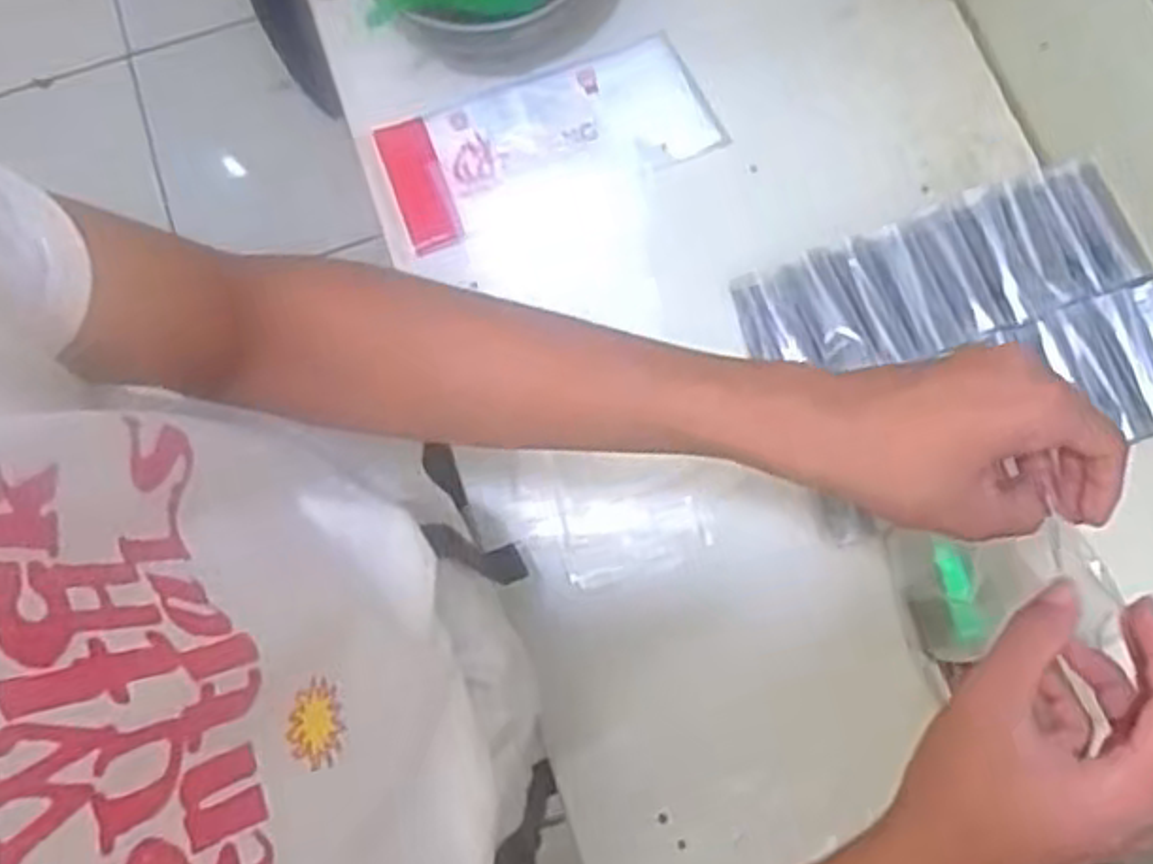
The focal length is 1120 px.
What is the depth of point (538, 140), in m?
0.858
